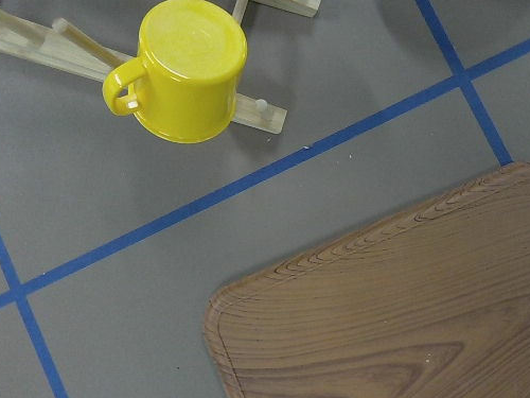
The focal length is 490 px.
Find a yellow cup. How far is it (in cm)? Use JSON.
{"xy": [184, 72], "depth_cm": 29.0}
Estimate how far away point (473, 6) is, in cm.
39.9
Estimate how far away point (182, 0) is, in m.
0.310
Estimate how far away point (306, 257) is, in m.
0.380
